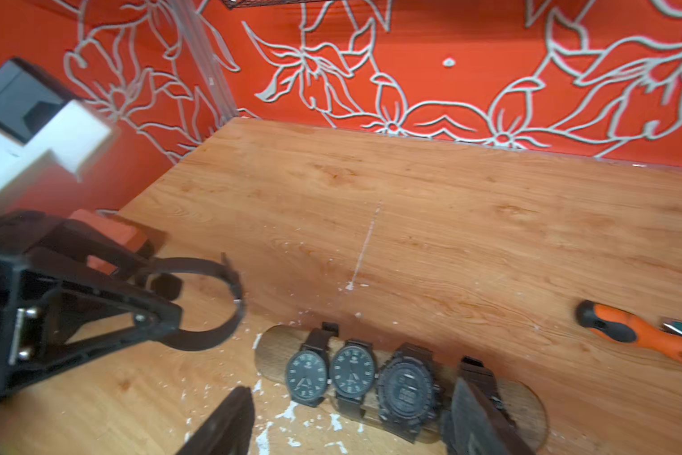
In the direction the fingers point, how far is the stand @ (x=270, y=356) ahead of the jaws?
around 14.9 centimetres
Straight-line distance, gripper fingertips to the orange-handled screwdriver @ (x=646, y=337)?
around 36.5 centimetres
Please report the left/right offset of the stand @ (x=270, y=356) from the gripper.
left by 8.4 centimetres
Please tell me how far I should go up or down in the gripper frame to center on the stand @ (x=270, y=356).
down by 14.7 centimetres
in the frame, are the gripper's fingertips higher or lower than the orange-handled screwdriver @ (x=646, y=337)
lower
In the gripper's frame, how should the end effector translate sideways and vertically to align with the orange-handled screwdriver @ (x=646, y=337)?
right by 29.4 centimetres, then down by 14.0 centimetres
